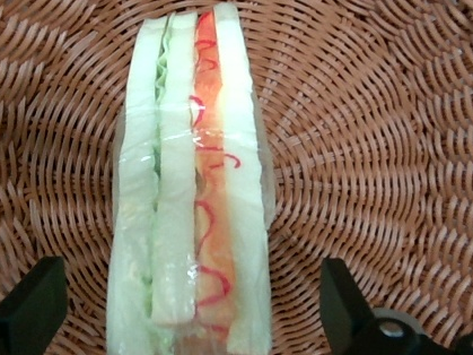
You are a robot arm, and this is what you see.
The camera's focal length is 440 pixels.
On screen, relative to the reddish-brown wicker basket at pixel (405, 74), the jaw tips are lower.
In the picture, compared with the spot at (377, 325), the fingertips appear higher.
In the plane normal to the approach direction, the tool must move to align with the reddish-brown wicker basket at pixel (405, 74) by 108 millimetres right and 67 millimetres up.
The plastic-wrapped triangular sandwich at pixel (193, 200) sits 40 millimetres from the gripper's fingertips.
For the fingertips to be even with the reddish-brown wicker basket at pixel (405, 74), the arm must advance 83 millimetres.
